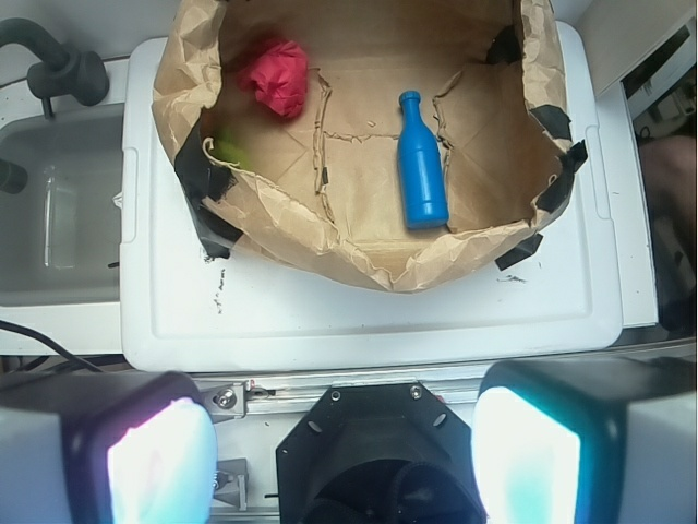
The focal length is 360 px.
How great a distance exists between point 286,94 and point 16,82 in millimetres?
302

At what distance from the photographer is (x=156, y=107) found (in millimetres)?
207

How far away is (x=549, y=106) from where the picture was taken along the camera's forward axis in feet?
0.59

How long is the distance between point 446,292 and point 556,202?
132 mm

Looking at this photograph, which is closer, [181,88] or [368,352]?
[181,88]

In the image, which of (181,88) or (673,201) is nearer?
(181,88)

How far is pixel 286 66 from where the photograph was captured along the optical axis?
0.26 meters

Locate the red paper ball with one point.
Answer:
(274, 74)

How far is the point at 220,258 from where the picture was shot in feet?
0.97

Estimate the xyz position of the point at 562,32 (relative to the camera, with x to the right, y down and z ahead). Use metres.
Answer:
(0.215, -0.219, 0.308)

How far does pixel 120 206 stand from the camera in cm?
32.5

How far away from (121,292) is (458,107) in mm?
327

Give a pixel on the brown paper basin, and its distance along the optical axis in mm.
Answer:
[361,257], 163 mm

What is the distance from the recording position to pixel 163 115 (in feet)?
0.64

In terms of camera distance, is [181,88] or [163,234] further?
[163,234]

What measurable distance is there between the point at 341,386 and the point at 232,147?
20.3cm

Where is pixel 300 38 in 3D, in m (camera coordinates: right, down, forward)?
(-0.026, -0.191, 0.293)

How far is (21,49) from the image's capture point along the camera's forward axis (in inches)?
12.08

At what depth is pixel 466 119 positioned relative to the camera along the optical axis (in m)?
0.30
